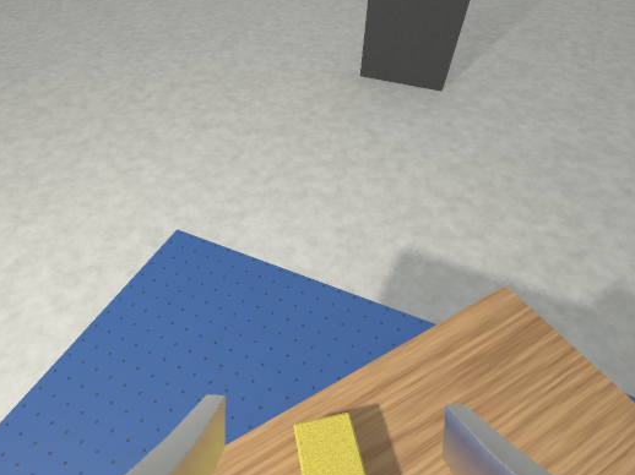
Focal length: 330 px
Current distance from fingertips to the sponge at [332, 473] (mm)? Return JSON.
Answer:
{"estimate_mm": 239}
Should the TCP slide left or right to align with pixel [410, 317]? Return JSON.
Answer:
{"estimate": "right"}
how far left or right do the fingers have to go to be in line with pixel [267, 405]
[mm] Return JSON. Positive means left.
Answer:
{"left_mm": 58}
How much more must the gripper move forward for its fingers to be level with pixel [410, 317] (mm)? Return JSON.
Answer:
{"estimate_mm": 333}
